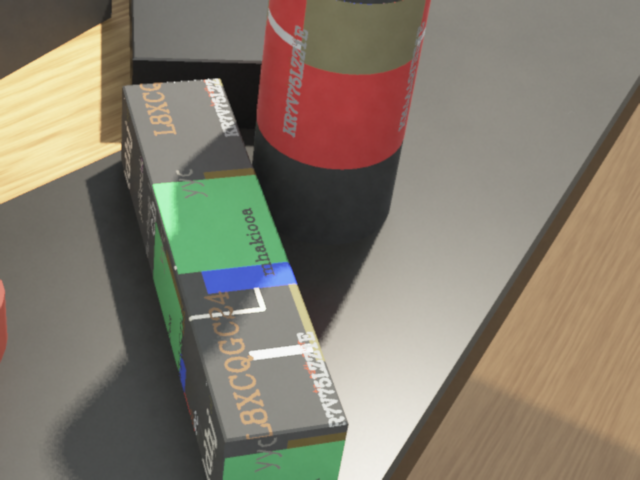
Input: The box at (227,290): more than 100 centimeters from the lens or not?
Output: No.
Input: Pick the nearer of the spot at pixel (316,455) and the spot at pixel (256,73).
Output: The spot at pixel (316,455).
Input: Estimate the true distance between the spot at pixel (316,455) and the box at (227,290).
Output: Around 6.8 centimeters.
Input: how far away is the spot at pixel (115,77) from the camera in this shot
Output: Around 62.1 centimeters.
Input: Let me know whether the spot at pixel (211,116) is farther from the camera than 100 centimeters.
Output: No.
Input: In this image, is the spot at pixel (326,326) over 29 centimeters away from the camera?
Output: Yes.
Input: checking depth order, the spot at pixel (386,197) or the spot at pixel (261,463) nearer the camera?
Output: The spot at pixel (261,463).
